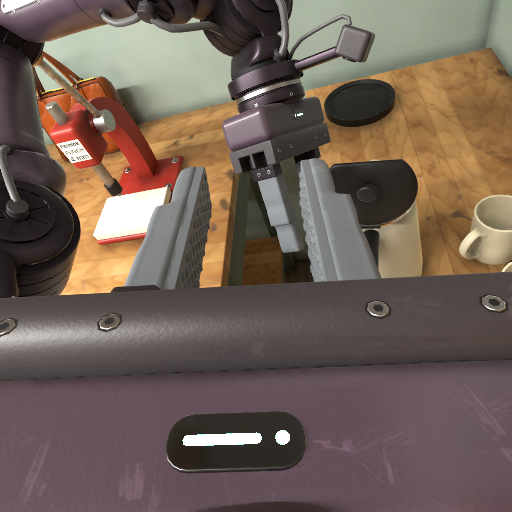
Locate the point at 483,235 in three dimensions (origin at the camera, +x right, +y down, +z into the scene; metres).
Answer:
(0.363, -0.033, 0.621)

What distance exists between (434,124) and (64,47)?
103.8 centimetres

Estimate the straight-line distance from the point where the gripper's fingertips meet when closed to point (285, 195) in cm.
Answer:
19.4

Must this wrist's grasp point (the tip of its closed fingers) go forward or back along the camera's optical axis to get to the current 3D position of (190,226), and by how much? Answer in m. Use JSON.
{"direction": "back", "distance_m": 0.039}

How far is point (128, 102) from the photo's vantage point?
1.256m

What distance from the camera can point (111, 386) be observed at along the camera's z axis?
0.062 meters

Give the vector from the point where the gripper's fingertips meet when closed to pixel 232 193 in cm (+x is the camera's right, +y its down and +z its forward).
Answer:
(-5.8, -12.8, 81.6)

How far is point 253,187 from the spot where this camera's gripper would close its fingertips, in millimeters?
1306

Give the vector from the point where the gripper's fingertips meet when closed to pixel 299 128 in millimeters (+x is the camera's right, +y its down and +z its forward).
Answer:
(41, -87, 195)

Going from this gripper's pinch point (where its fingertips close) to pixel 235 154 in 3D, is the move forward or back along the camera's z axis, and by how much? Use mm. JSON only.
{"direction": "forward", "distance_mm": 181}

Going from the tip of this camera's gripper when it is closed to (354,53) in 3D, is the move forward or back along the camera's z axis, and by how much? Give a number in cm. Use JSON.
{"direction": "forward", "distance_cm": 14.4}

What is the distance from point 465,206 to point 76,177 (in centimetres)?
108.2

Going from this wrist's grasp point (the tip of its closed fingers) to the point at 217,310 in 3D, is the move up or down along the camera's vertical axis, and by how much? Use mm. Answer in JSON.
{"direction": "down", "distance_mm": 40}

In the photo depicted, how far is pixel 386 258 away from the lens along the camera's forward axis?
0.592 metres

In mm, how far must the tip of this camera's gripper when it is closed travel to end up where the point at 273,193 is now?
192

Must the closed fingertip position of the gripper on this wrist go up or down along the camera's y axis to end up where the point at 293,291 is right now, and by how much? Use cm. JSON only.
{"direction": "down", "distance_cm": 3.7}

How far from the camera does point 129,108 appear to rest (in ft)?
4.176

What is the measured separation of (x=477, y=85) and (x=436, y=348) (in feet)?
3.683

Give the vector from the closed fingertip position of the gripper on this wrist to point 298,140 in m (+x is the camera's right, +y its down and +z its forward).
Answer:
(0.039, -0.075, 0.192)

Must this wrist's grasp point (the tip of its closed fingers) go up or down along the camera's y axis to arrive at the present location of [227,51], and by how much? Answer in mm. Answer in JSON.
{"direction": "up", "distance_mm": 160}
